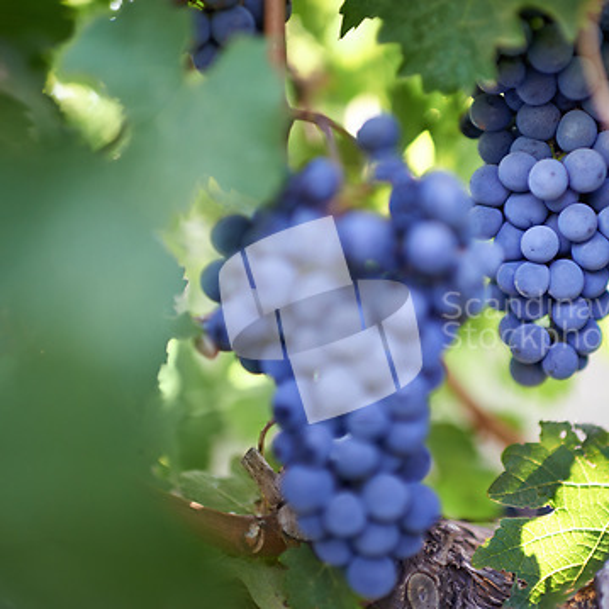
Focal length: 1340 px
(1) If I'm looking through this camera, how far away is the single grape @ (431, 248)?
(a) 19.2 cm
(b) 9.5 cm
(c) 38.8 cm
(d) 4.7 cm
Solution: (c)
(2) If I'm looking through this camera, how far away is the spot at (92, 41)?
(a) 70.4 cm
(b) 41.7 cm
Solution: (b)
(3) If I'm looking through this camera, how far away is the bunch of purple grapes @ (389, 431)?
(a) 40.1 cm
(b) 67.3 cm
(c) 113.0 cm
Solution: (a)
